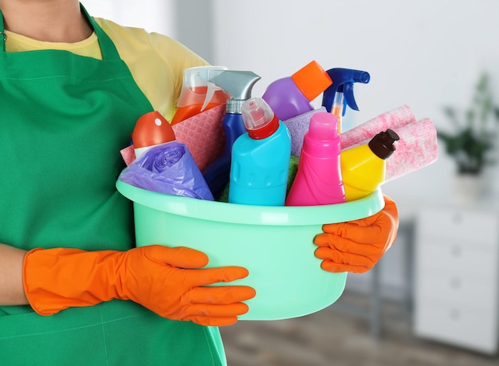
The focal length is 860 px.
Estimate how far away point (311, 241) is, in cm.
108.8
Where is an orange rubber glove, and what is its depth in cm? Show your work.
Location: (135, 282)
Opposite edges: (23, 273), (254, 292)
Apparent span = √((254 - 23)² + (292 - 273)²) = 232 px
True span ≈ 31.0 cm
Depth = focal length · true span / apparent span = 860 · 31.0 / 232 = 114.9 cm
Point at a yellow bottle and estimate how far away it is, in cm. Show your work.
Location: (367, 165)
Opposite edges: (345, 197), (390, 129)
Apparent span = √((390 - 345)² + (197 - 129)²) = 82 px
True span ≈ 10.5 cm
Depth = focal length · true span / apparent span = 860 · 10.5 / 82 = 110.1 cm
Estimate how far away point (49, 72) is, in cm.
125.0
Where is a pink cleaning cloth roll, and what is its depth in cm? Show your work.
Location: (410, 148)
Opposite edges: (383, 182), (435, 129)
Apparent span = √((435 - 383)² + (182 - 129)²) = 74 px
True span ≈ 10.3 cm
Depth = focal length · true span / apparent span = 860 · 10.3 / 74 = 119.7 cm
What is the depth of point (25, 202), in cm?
119.5
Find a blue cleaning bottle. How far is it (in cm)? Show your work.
Location: (229, 123)
Opposite edges: (215, 198), (237, 72)
Apparent span = √((237 - 215)² + (198 - 72)²) = 128 px
True span ≈ 17.7 cm
Depth = focal length · true span / apparent span = 860 · 17.7 / 128 = 118.9 cm
